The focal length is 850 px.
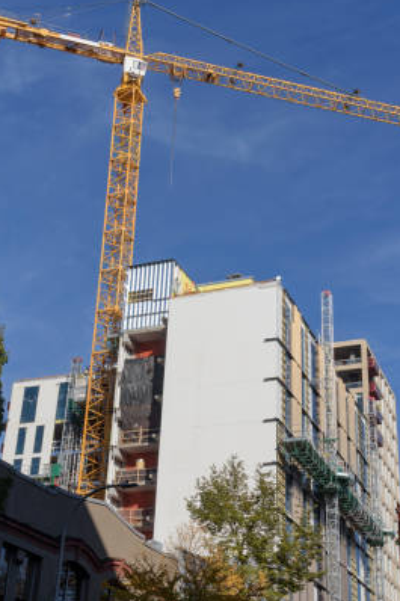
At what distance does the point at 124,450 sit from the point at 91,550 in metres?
35.2

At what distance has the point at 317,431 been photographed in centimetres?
6877

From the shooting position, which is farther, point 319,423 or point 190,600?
point 319,423

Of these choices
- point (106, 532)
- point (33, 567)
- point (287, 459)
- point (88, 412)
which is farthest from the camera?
point (88, 412)

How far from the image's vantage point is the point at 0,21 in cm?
7846

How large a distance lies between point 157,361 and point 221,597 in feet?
133

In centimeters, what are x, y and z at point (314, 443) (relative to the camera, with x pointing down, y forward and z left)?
(1123, 6631, -902)

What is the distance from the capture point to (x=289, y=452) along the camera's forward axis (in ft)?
194

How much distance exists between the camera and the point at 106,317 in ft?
245

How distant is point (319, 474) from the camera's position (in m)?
64.2

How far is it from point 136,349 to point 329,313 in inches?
721

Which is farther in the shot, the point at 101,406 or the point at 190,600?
the point at 101,406

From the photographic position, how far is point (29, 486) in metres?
28.2

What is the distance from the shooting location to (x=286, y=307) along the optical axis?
64568 millimetres

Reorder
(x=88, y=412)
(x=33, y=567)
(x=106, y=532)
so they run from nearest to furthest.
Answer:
(x=33, y=567)
(x=106, y=532)
(x=88, y=412)

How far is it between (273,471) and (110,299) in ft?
85.0

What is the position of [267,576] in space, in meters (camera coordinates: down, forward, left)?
(11.29, 34.34, -2.78)

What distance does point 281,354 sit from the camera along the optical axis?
61591 mm

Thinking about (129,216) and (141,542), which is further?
(129,216)

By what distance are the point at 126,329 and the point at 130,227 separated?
12359 mm

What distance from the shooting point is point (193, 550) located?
38841 millimetres

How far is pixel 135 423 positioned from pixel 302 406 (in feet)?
43.0

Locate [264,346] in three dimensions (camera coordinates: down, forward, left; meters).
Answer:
(3.38, 61.89, -4.75)
